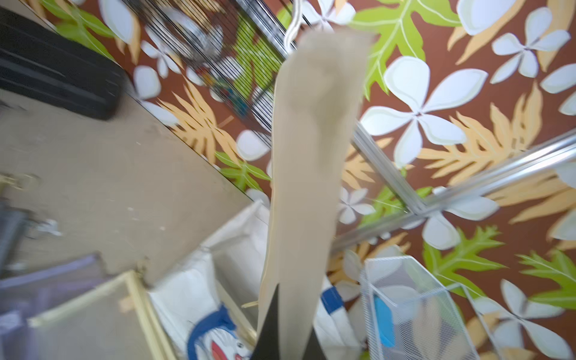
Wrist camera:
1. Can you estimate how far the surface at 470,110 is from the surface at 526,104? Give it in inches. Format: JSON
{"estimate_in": 3.4}
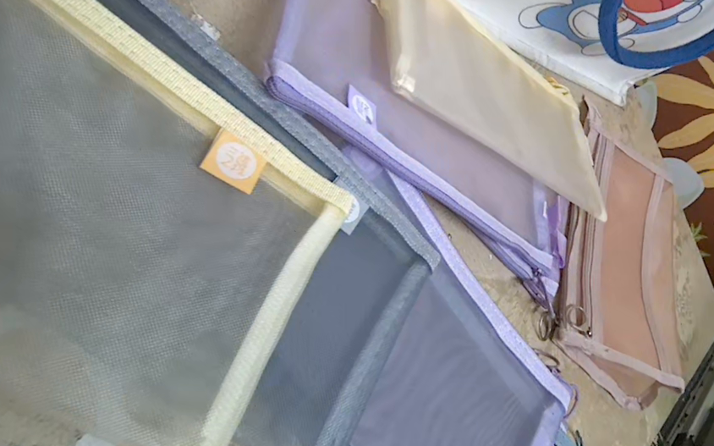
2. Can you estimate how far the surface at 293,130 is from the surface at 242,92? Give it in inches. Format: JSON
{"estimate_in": 1.0}
